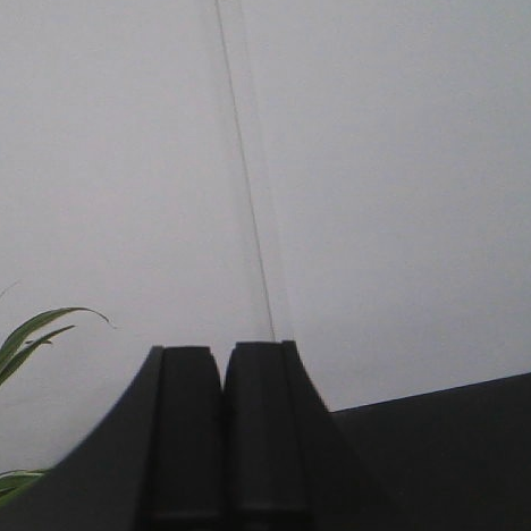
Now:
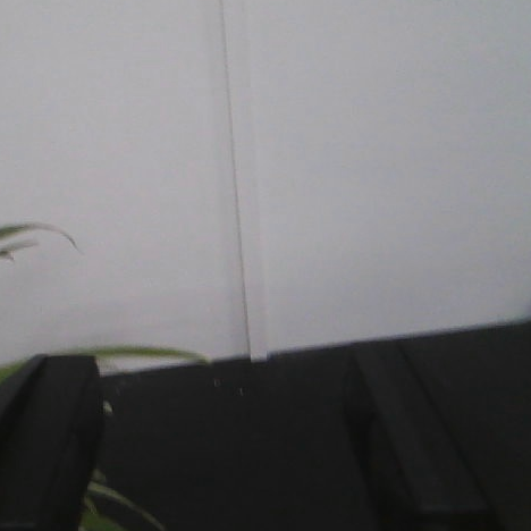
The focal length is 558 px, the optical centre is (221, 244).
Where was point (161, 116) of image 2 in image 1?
[184, 193]
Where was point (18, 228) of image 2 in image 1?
[57, 313]
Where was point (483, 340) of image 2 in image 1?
[526, 389]
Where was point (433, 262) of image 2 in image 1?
[466, 313]
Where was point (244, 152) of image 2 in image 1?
[266, 220]
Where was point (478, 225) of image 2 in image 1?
[506, 272]
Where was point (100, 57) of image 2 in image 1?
[123, 145]
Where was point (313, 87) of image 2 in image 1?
[327, 154]
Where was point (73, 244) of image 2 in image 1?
[107, 321]
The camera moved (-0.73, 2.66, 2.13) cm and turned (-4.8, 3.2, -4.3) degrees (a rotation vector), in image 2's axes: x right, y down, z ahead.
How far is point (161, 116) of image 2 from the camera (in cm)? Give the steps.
Match in image 1: (184, 193)
Lens distortion: small
Corrected for the turn = (184, 193) rotated by (4.8, -3.2, 4.3) degrees = (158, 141)
Shift in y = 141 − 116 = 25 px
Pixels from centre = 141 − 244 = -103 px
Depth = (focal length × move down − pixels from centre × move ahead) ÷ shift = (558 × 2.66 − (-103) × 2.13) ÷ 25 = (1484.28 − (-219.39)) ÷ 25 = 1703.67 ÷ 25 = 68.1 cm
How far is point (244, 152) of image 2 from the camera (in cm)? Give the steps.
Match in image 1: (266, 220)
Lens distortion: small
Corrected for the turn = (266, 220) rotated by (4.8, -3.2, 4.3) degrees = (238, 175)
Shift in y = 175 − 152 = 23 px
Pixels from centre = 175 − 244 = -69 px
Depth = (focal length × move down − pixels from centre × move ahead) ÷ shift = (558 × 2.66 − (-69) × 2.13) ÷ 23 = (1484.28 − (-146.97)) ÷ 23 = 1631.25 ÷ 23 = 70.9 cm
